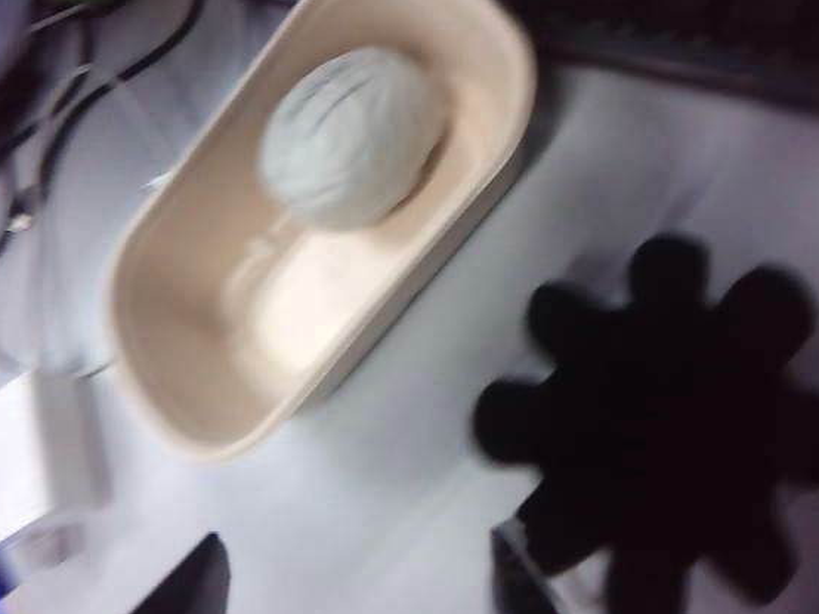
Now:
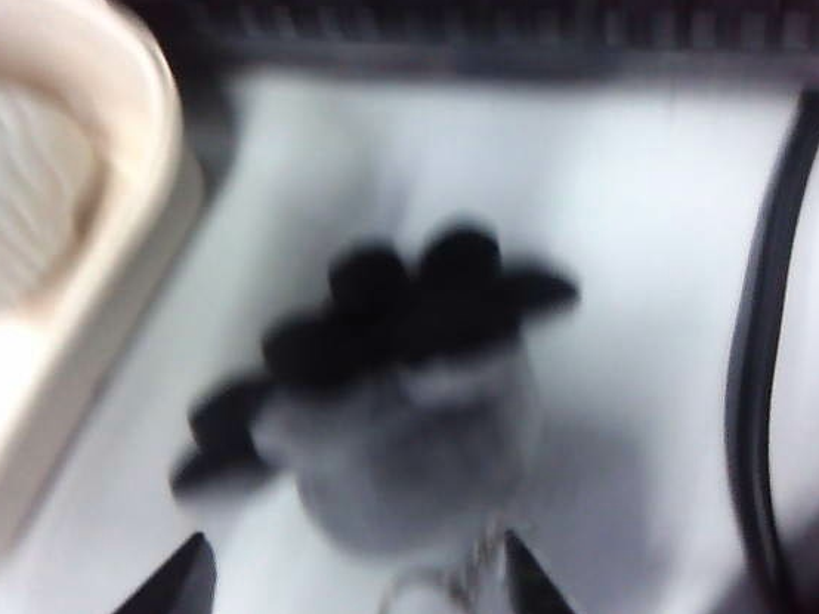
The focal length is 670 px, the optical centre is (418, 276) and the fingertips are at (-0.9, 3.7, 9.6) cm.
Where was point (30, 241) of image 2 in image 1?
[394, 180]
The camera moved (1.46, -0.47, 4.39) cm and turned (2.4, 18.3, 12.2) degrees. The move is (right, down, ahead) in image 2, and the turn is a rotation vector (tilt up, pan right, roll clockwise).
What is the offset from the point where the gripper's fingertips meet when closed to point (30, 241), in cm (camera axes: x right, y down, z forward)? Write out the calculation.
In image 1: (394, 180)
Lens distortion: small
Without the rotation = (394, 180) rotated by (-2.4, -18.3, -12.2) degrees = (153, 234)
Parallax in x = 153 - 30 = 123 px
Pixels from centre = 153 - 418 = -265 px
Depth = (focal length * move right - pixels from centre * move ahead) / parallax = (670 * 1.46 - (-265) * 4.39) / 123 = (978.2 - (-1163.35)) / 123 = 2141.55 / 123 = 17.4 cm
Right of the camera = (x - centre x) * depth / focal length = (30 - 418) * 17.4 / 670 = -10.1 cm
Down from the camera = (y - centre y) * depth / focal length = (241 - 276) * 17.4 / 670 = -0.9 cm
Offset = (right, down, depth) - fingertips = (-10.1, -0.9, 17.4) - (-0.9, 3.7, 9.6) = (-9.2, -4.6, 7.8) cm
Between the fingers? no
